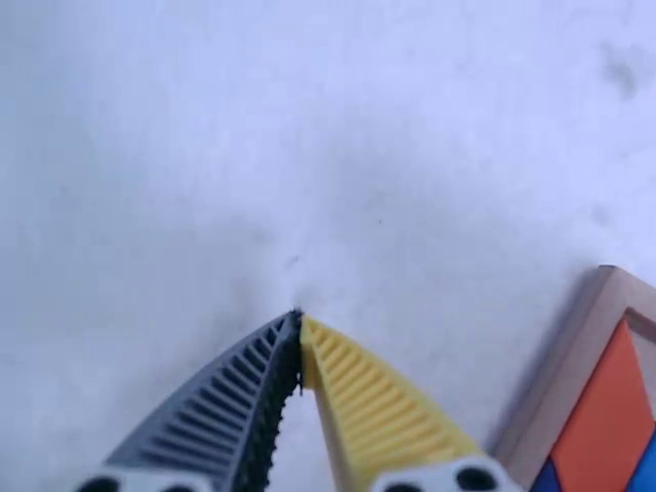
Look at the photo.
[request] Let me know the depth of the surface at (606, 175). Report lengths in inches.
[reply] Close to 6.3 in.
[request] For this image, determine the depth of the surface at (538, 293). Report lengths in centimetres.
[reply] That's 15.8 cm.
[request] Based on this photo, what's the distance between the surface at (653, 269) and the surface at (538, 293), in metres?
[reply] About 0.040 m, straight-line.
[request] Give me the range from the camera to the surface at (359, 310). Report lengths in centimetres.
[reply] Close to 15.6 cm.
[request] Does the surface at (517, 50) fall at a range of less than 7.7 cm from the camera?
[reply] nope
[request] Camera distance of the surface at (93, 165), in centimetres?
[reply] That's 15.8 cm.
